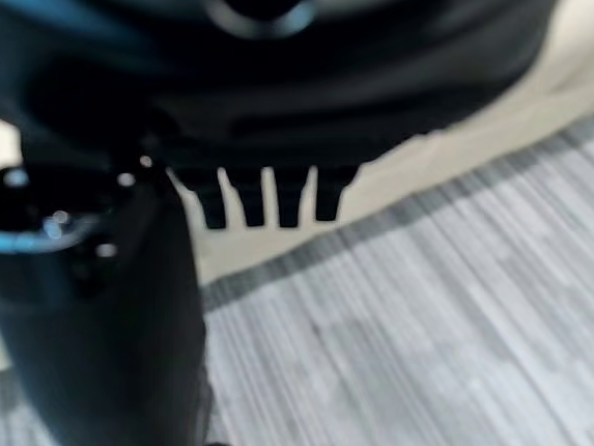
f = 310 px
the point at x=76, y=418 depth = 8.1 centimetres
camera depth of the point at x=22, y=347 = 6.3 centimetres
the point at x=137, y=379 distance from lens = 8.0 centimetres
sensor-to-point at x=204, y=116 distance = 5.4 centimetres
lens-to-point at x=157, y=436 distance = 9.7 centimetres
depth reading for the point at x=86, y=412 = 8.1 centimetres
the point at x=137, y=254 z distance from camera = 6.6 centimetres
